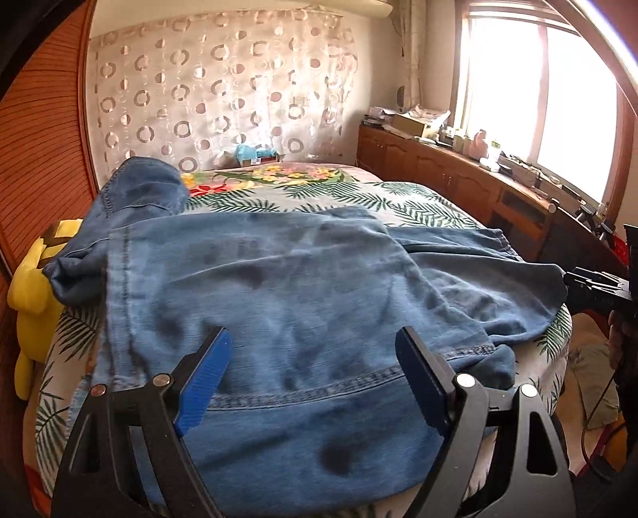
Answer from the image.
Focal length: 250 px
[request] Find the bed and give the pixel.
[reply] (419, 207)
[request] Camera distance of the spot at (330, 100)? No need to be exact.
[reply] about 1726 millimeters
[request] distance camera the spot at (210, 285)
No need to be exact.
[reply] about 181 millimeters
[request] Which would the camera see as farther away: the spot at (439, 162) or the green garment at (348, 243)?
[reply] not in frame
